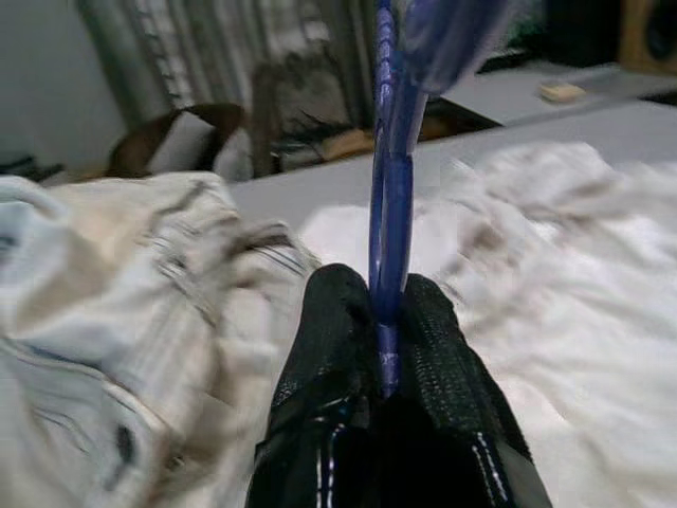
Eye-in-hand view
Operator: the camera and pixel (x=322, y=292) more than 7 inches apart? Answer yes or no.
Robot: no
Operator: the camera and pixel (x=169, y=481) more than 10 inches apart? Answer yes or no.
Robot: no
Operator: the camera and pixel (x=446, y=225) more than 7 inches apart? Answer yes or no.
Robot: yes
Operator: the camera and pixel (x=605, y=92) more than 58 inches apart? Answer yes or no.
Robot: no
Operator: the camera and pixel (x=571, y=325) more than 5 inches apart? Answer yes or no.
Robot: yes
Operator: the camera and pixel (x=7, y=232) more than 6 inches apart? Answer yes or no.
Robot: yes
